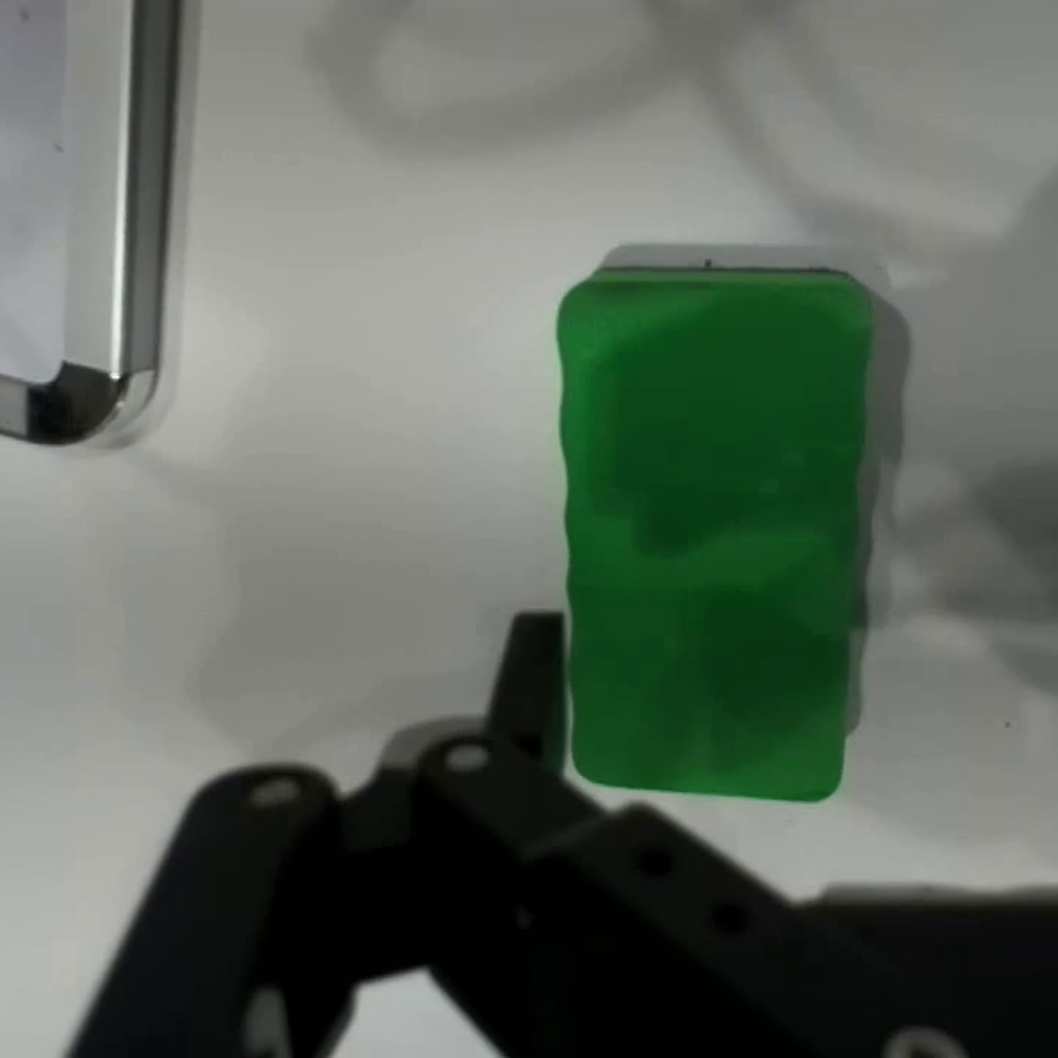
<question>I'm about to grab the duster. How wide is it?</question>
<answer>Roughly 55 mm.</answer>
